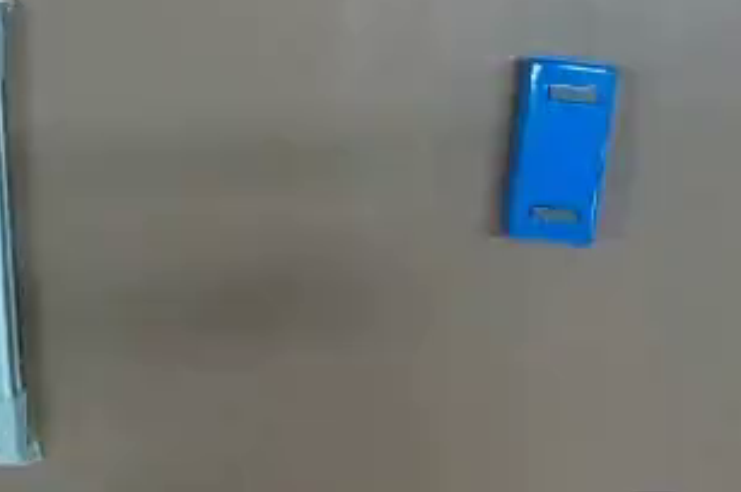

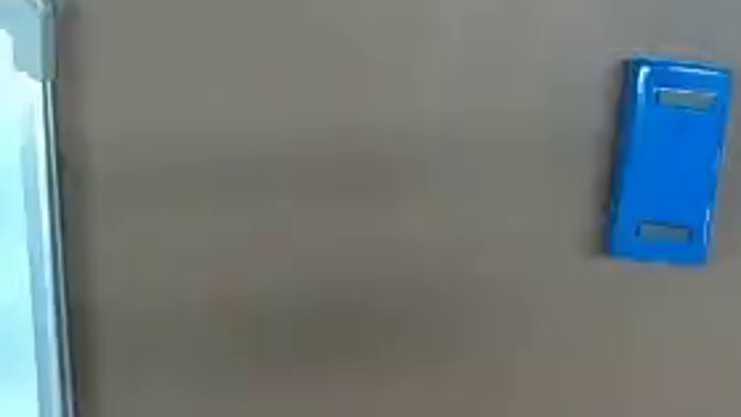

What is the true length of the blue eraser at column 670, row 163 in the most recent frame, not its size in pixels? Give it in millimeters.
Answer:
108
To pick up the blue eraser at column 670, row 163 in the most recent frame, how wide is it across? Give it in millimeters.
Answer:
59
